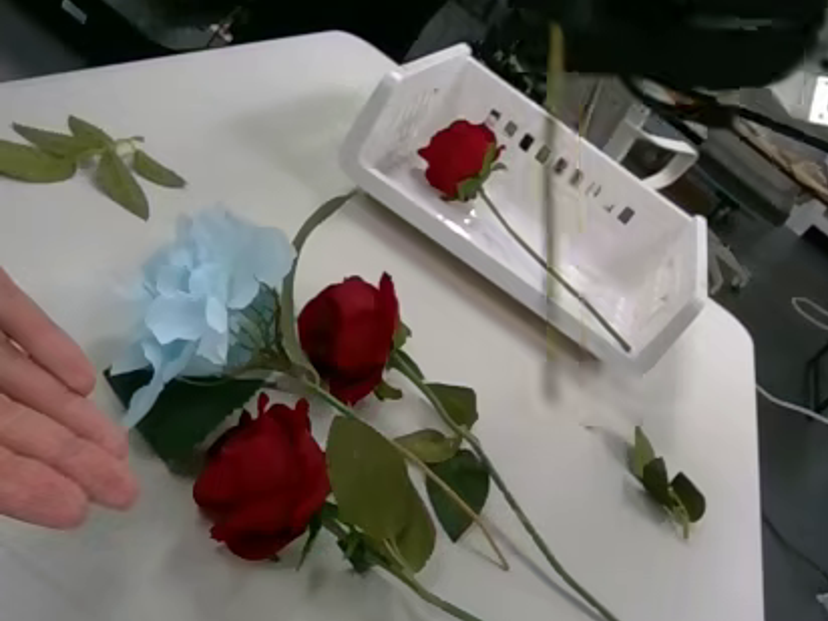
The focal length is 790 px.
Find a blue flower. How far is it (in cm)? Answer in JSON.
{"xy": [191, 304], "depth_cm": 40.4}
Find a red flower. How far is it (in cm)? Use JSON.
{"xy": [461, 151], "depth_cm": 84.9}
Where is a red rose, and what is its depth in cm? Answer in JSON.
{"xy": [260, 487], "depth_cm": 39.7}
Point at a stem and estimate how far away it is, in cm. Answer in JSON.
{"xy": [483, 197], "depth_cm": 92.7}
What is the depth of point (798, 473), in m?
2.71
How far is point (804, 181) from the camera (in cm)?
300.4
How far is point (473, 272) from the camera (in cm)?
79.0
